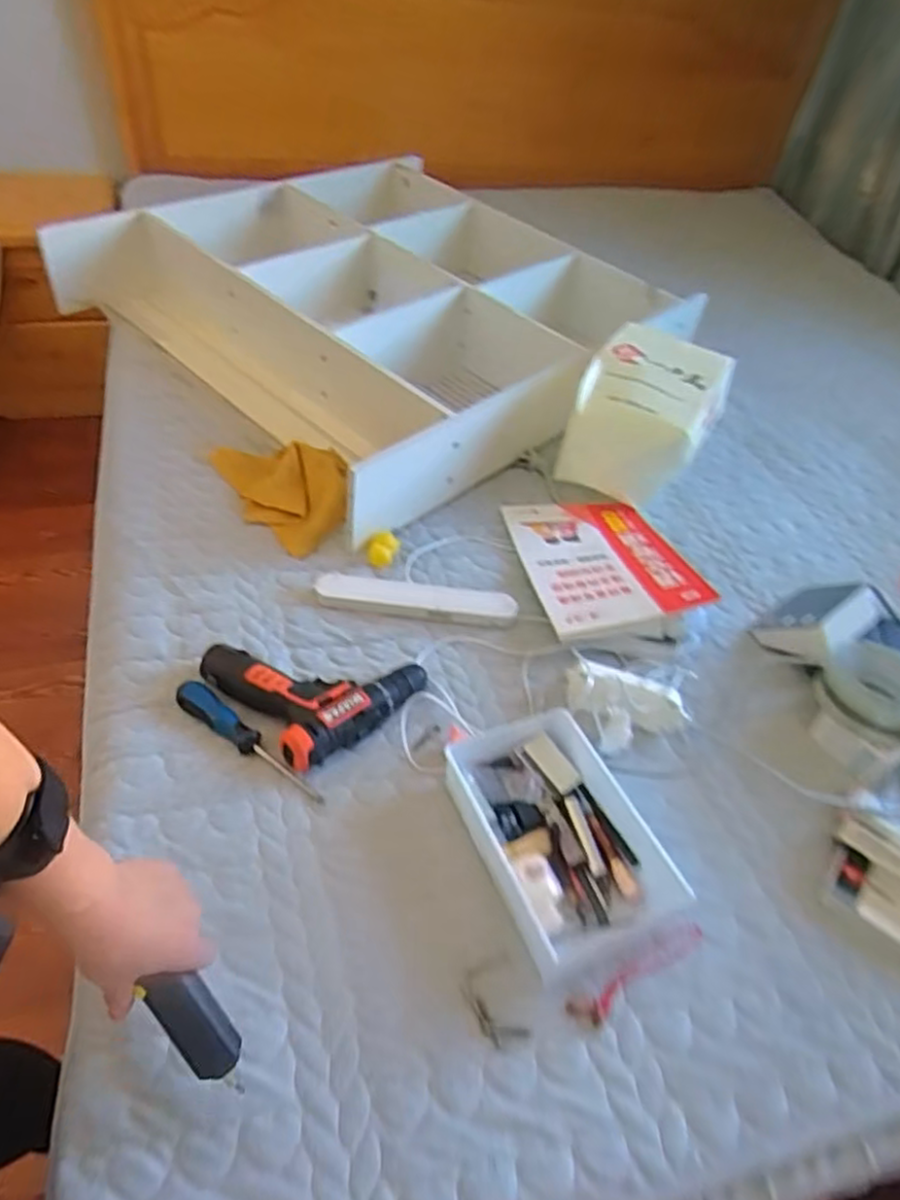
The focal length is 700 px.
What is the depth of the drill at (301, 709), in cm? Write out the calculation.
Edge pixels: (199, 666), (426, 688)
Actual span parallel to the image plane ≈ 25.7 cm
Span in the image = √((426 - 199)² + (688 - 666)²) = 228 px
Distance from the camera = focal length × actual span / span in the image = 700 × 25.7 / 228 = 78.9 cm
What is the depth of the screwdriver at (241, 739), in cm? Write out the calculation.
Edge pixels: (177, 688), (322, 799)
Actual span parallel to the image plane ≈ 19.0 cm
Span in the image = √((322 - 177)² + (799 - 688)²) = 183 px
Distance from the camera = focal length × actual span / span in the image = 700 × 19.0 / 183 = 72.7 cm
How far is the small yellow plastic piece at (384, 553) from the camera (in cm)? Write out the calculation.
Edge pixels: (382, 532), (382, 569)
Actual span parallel to the image plane ≈ 5.2 cm
Span in the image = 569 - 532 = 37 px
Distance from the camera = focal length × actual span / span in the image = 700 × 5.2 / 37 = 98.4 cm
